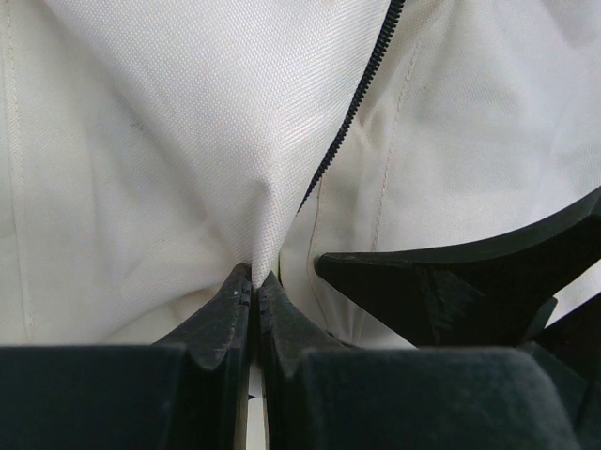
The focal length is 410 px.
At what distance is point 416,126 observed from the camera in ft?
0.681

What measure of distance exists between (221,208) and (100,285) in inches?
3.30

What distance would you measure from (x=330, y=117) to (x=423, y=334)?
0.098 m

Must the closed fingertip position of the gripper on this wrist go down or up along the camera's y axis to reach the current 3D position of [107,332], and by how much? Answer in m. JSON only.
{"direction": "down", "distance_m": 0.033}

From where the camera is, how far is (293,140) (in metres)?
0.135

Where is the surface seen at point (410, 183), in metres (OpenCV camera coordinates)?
(0.055, -0.021, 0.210)

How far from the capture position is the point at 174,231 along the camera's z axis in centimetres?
17.5

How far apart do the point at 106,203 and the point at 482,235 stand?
0.628 ft

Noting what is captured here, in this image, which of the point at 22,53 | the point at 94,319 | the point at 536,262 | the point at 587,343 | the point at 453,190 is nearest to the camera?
the point at 587,343

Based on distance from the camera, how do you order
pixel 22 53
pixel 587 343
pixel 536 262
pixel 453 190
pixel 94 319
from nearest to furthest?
pixel 587 343
pixel 536 262
pixel 22 53
pixel 94 319
pixel 453 190

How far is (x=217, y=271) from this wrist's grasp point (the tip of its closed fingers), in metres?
0.034

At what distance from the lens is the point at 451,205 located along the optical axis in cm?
21.9

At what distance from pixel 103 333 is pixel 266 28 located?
155mm

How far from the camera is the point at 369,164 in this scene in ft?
0.670

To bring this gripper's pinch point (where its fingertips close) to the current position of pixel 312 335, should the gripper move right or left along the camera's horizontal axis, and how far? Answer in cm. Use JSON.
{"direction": "right", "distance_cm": 2.0}

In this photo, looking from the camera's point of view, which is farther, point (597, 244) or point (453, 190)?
point (453, 190)

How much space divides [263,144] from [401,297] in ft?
0.285

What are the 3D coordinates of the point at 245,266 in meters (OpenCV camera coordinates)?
(-0.019, 0.014, 0.139)

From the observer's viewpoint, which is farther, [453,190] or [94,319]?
[453,190]

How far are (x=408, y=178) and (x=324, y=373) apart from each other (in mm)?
187

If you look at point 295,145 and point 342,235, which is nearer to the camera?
point 295,145

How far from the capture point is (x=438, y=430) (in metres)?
0.031

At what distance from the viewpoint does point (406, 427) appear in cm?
3.1

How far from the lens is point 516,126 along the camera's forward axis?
218 mm

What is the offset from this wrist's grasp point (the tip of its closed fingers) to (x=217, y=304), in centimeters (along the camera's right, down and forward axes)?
(-0.4, 0.1, -4.6)

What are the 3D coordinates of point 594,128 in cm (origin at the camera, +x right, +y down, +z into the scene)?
(16.4, -5.4, 24.3)

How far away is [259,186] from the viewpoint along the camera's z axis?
0.134 m
